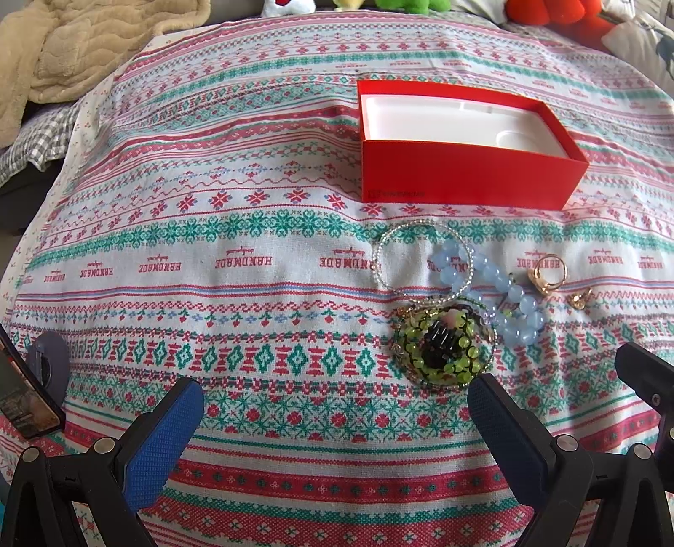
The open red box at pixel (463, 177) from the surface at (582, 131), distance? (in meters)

Around 0.252 meters.

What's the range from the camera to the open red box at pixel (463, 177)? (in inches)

7.7 inches.

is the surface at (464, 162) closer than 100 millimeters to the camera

no

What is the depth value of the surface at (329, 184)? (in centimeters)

That's 22.0 centimeters.

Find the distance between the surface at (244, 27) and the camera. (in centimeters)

About 37.1 centimeters.

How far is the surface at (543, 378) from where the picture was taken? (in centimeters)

That's 14.4 centimeters.

